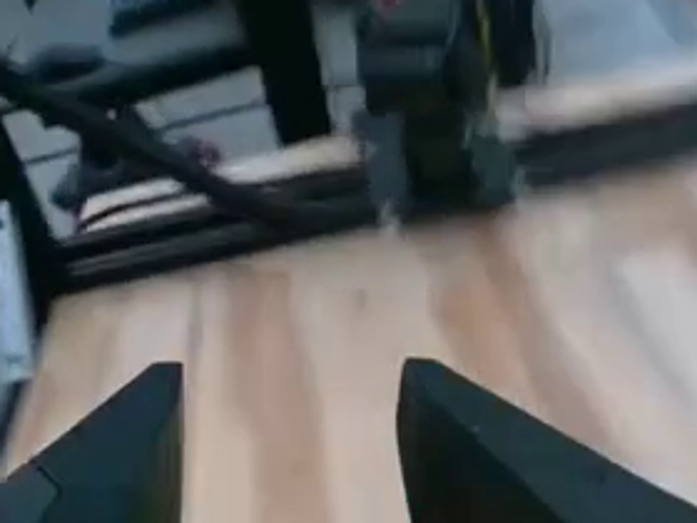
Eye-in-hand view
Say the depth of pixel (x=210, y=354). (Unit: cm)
66.0

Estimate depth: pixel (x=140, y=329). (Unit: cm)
70.9

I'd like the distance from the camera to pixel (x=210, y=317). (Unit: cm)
70.3

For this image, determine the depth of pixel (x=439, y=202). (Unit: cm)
73.3

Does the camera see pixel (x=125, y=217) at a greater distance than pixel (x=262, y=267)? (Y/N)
Y

